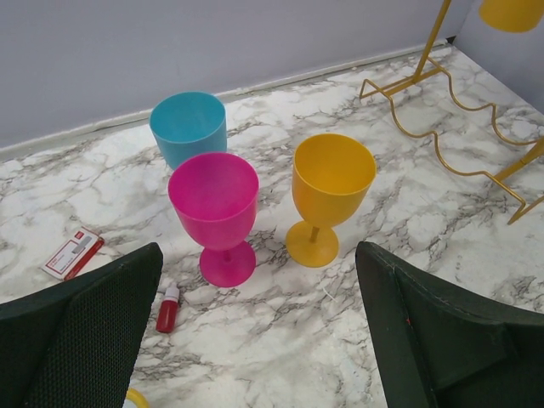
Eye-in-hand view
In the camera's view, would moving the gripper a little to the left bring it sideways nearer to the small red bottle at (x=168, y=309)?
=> yes
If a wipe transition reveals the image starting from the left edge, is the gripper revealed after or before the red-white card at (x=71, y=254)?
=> after
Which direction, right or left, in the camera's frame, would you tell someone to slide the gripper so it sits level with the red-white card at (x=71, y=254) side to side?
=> left
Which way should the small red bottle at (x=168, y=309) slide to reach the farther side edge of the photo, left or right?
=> right
